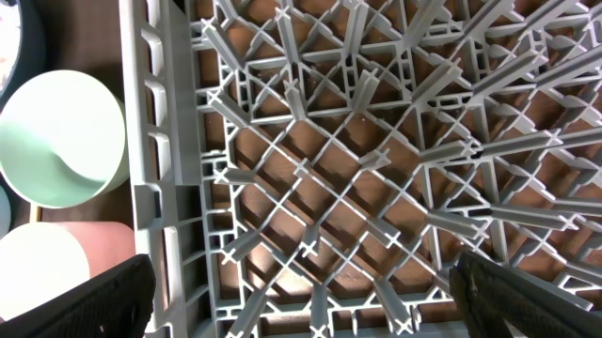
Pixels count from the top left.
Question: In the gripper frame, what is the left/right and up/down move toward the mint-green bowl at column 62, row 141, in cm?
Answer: 23.7 cm left / 3.0 cm down

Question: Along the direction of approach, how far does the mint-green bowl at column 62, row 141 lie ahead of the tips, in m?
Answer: roughly 0.212 m

